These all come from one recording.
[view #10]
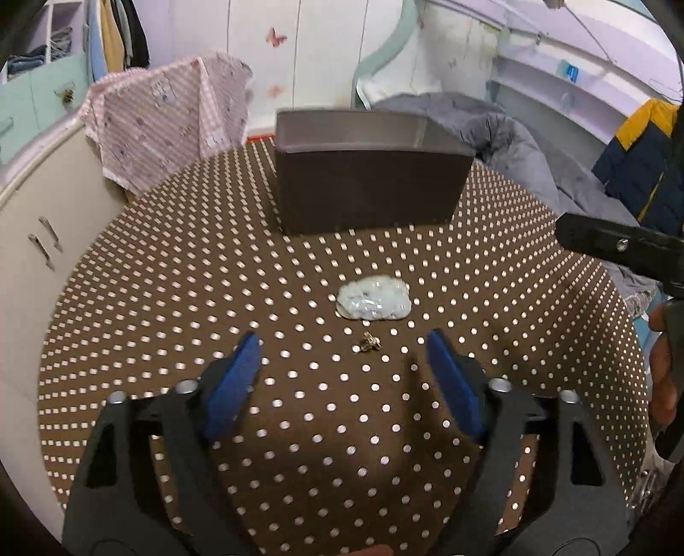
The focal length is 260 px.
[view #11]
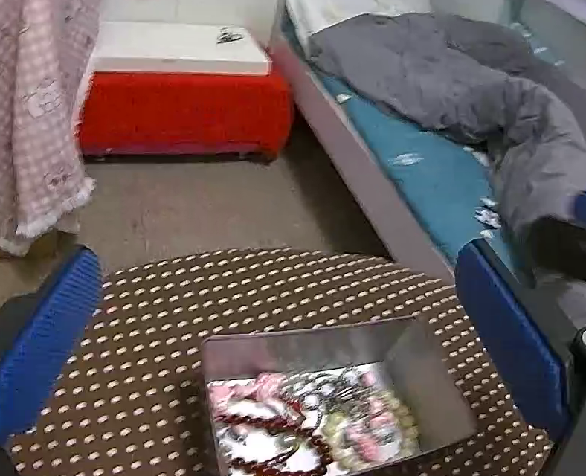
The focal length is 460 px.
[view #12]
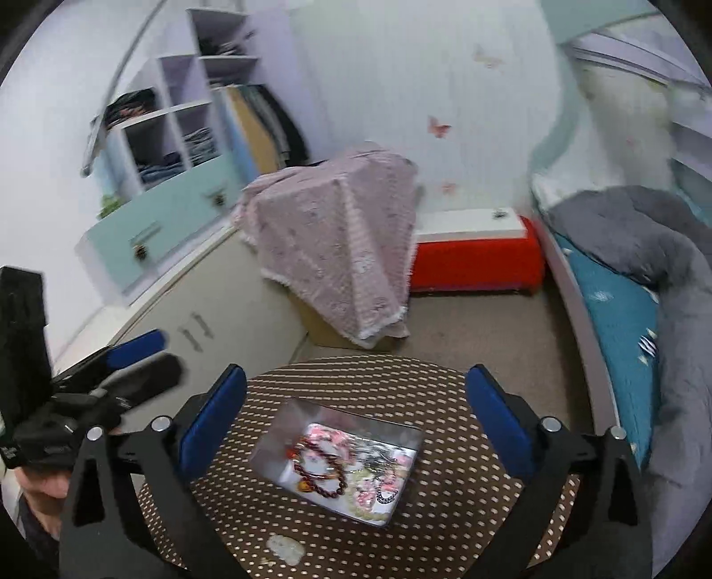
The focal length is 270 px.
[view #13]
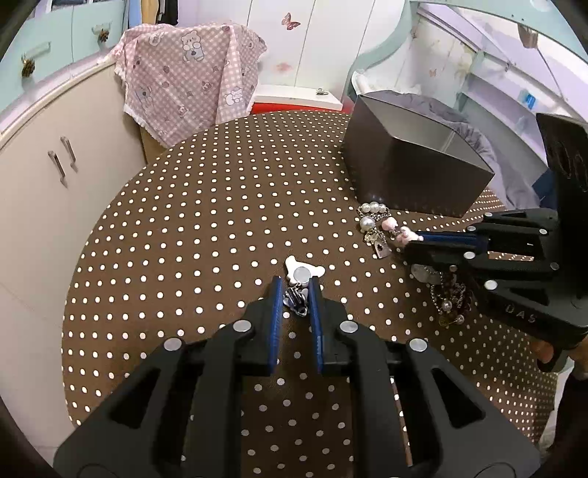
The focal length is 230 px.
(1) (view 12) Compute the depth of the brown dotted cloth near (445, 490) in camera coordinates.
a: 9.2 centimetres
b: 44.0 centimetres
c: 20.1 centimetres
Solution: c
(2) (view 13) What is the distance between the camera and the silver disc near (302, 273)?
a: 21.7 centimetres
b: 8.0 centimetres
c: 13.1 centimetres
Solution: c
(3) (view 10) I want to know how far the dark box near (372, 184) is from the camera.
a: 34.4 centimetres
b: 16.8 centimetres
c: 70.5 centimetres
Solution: b
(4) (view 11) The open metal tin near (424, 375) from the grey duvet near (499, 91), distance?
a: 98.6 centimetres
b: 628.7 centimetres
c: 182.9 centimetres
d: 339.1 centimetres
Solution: a
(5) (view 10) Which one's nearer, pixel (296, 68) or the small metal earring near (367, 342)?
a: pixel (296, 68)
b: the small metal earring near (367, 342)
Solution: b
